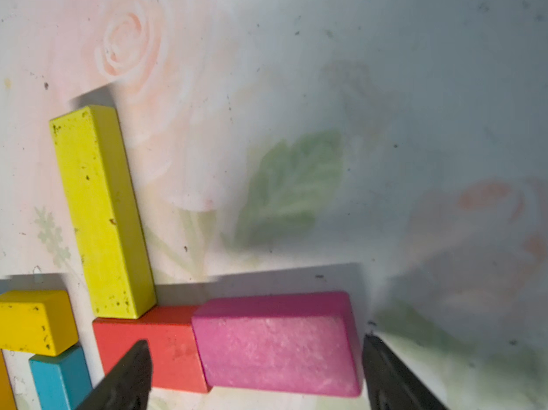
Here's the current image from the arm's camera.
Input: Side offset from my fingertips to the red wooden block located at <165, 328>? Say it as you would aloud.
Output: three centimetres left
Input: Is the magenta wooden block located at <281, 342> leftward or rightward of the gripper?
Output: right
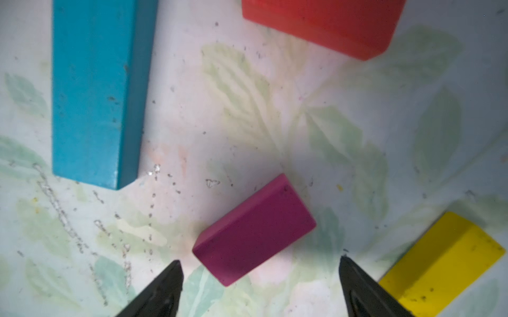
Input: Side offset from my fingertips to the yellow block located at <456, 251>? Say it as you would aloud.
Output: eleven centimetres right
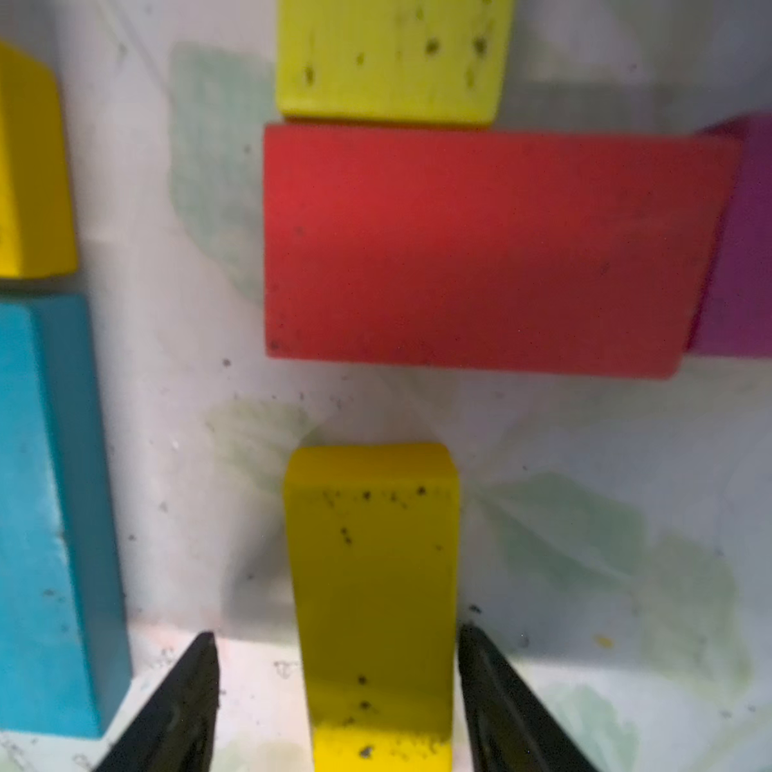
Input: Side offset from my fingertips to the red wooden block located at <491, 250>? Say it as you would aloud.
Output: two centimetres right
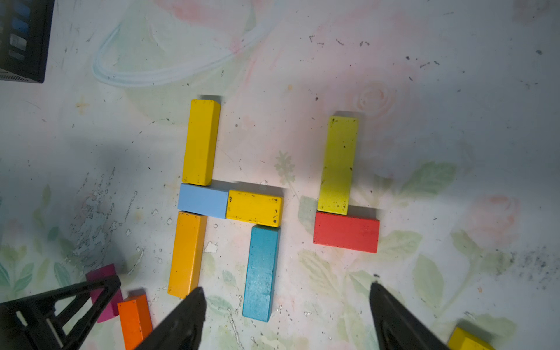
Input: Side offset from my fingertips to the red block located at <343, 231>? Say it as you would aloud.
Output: six centimetres right
